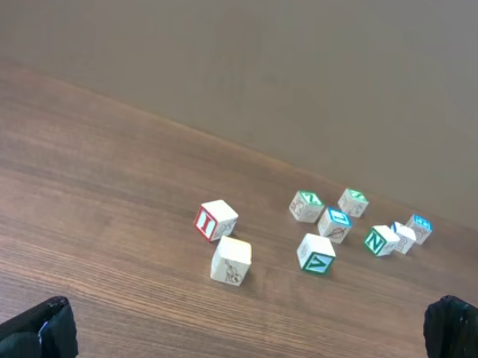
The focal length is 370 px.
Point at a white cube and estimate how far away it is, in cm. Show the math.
Location: (229, 264)
Edges: (225, 282), (237, 240)
Size in the image = √((237 − 225)² + (282 − 240)²) = 44 px
Physical size ≈ 4.0 cm
Distance = focal length × physical size / size in the image = 370 × 4.0 / 44 = 33.6 cm
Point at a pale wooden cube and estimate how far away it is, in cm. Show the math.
Location: (216, 217)
Edges: (201, 205), (229, 234)
Size in the image = √((229 − 201)² + (234 − 205)²) = 40 px
Physical size ≈ 4.3 cm
Distance = focal length × physical size / size in the image = 370 × 4.3 / 40 = 39.8 cm
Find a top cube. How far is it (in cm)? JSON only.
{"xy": [353, 201], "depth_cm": 55.4}
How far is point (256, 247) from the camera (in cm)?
41.1
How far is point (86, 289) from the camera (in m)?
0.284
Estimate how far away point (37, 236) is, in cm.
30.9
